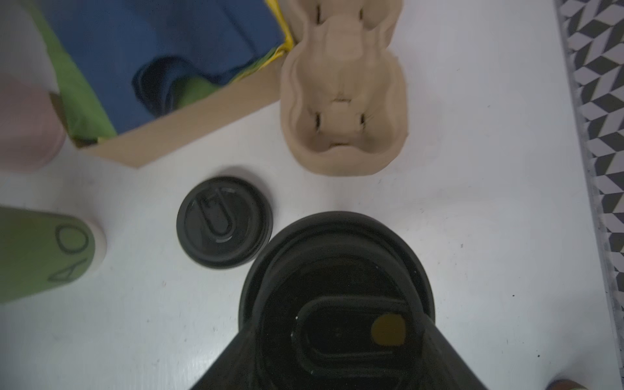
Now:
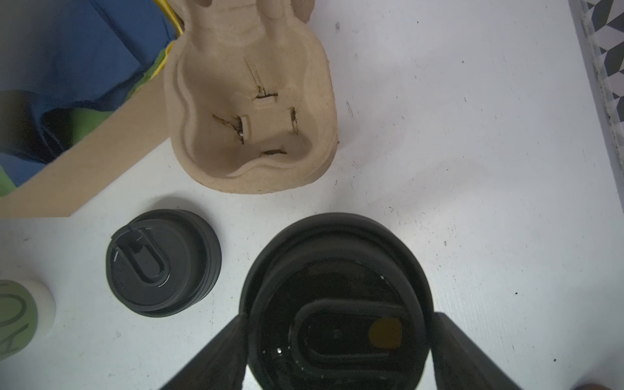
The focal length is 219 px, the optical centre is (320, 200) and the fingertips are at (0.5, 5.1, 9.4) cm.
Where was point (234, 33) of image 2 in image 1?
[340, 49]
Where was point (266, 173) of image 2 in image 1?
[352, 157]
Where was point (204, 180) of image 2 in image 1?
[302, 153]
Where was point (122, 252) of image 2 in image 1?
[198, 205]
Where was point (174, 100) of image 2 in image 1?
[287, 88]
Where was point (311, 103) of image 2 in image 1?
[390, 112]
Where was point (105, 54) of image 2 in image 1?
[227, 41]
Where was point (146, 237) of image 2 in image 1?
[220, 196]
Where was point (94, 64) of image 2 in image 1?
[219, 47]
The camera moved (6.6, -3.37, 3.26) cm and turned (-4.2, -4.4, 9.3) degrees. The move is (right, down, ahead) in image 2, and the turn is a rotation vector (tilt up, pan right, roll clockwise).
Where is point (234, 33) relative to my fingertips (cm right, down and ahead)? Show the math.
In image 1: (340, 49)
Lens distortion: small
Without the rotation = (340, 49) rotated by (4.2, 4.4, -9.3) degrees = (331, 20)
Disparity in x = 331 − 234 = 97 px
Pixels from centre = 331 − 320 = 11 px
Depth = (focal length × move right − pixels from centre × move ahead) / disparity = (219 × 6.6 − 11 × 3.26) / 97 = (1445.4 − 35.86) / 97 = 1409.54 / 97 = 14.5 cm
Right of the camera ≈ -5.7 cm
Down from the camera ≈ -10.4 cm
Offset = (right, down, depth) − fingertips = (-5.7, -10.4, 14.5) − (0.5, 5.1, 9.4) = (-6.2, -15.5, 5.1) cm
Between the fingers? no
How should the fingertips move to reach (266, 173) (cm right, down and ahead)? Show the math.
In image 1: (352, 157)
Lens distortion: small
Without the rotation = (352, 157) rotated by (4.2, 4.4, -9.3) degrees = (361, 133)
Disparity in x = 361 − 266 = 95 px
Pixels from centre = 361 − 320 = 41 px
Depth = (focal length × move right − pixels from centre × move ahead) / disparity = (219 × 6.6 − 41 × 3.26) / 95 = (1445.4 − 133.66) / 95 = 1311.74 / 95 = 13.8 cm
Right of the camera = (x − centre x) × depth / focal length = (266 − 320) × 13.8 / 219 = -3.4 cm
Down from the camera = (y − centre y) × depth / focal length = (173 − 200) × 13.8 / 219 = -1.7 cm
Offset = (right, down, depth) − fingertips = (-3.4, -1.7, 13.8) − (0.5, 5.1, 9.4) = (-3.9, -6.8, 4.4) cm
Between the fingers? no
